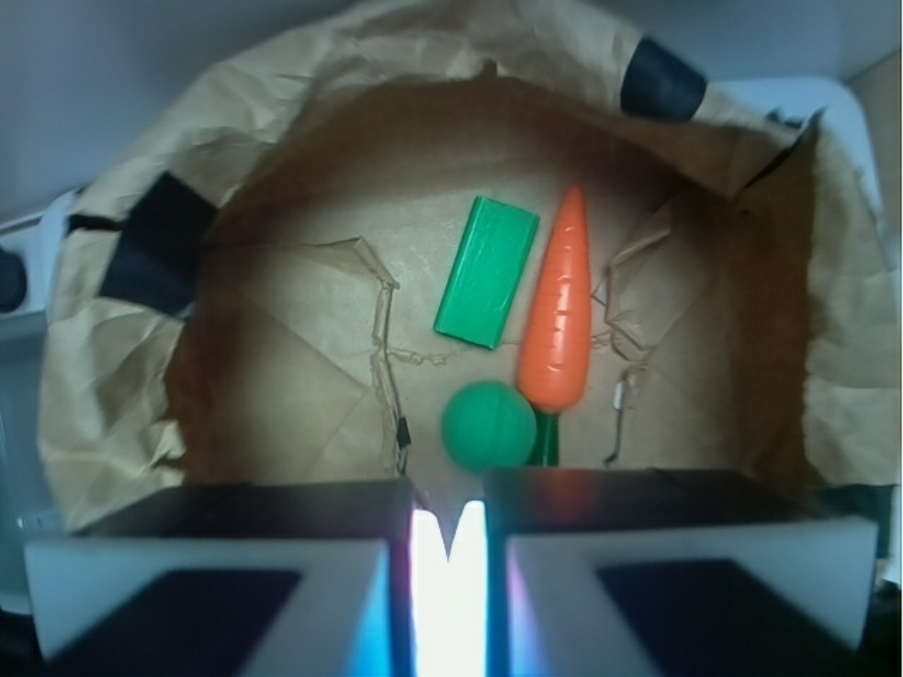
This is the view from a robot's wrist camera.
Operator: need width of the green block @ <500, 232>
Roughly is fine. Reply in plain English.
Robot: To grasp the green block @ <500, 232>, the gripper must open about 3 centimetres.
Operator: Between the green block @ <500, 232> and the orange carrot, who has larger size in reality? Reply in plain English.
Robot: Size-wise, of the green block @ <500, 232> and the orange carrot, the bigger one is the orange carrot.
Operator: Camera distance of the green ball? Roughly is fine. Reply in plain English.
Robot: The distance between the lens and the green ball is 19 centimetres.
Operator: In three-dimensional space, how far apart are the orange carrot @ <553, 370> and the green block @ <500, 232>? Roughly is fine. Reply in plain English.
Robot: A straight line from the orange carrot @ <553, 370> to the green block @ <500, 232> would be 6 centimetres long.
